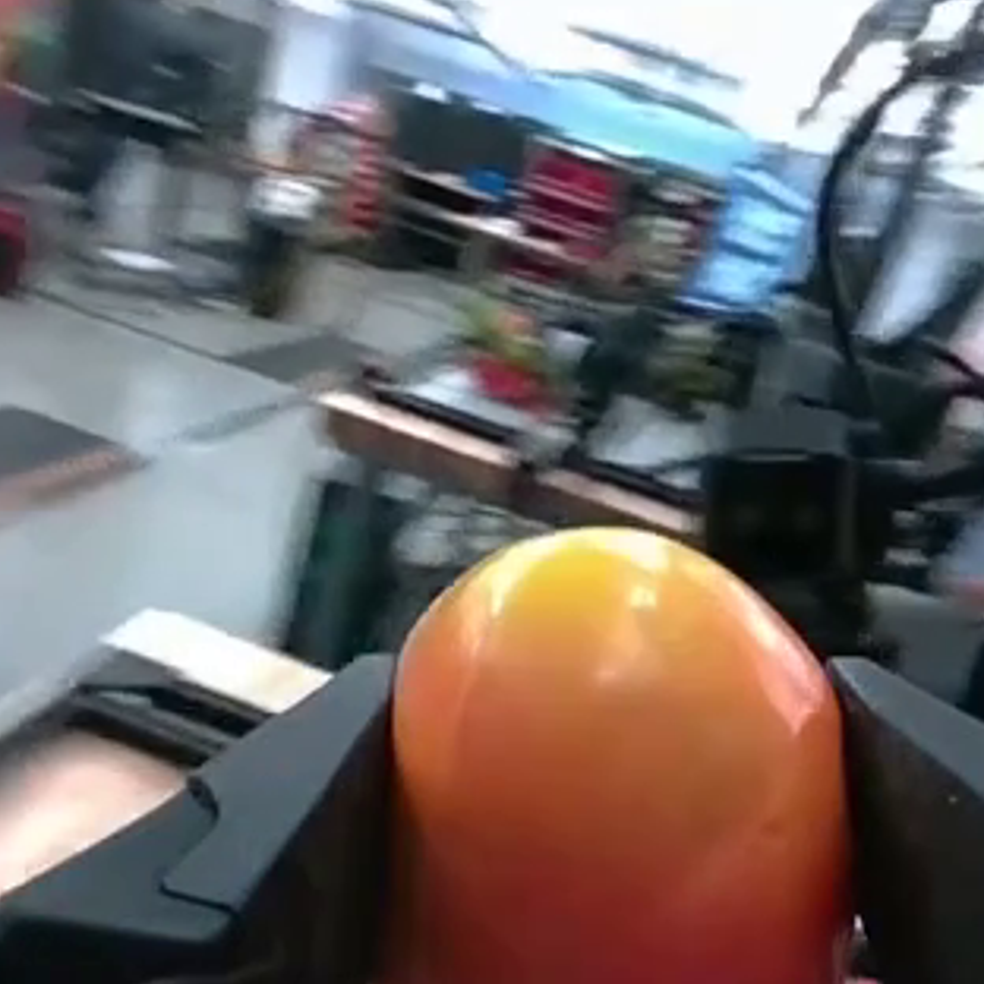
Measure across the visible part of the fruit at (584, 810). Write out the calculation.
True span ≈ 3.9 cm
Endpoints: (398, 810), (843, 810)
Span in the image = 843 - 398 = 445 px
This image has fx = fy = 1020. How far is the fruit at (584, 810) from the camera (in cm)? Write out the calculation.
Distance = focal length × true span / span in the image = 1020 × 3.9 / 445 = 8.9 cm
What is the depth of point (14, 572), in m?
2.541
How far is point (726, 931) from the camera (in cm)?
8.2
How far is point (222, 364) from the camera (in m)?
4.852
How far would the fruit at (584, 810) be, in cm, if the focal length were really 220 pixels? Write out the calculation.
Distance = focal length × true span / span in the image = 220 × 3.9 / 445 = 1.9 cm
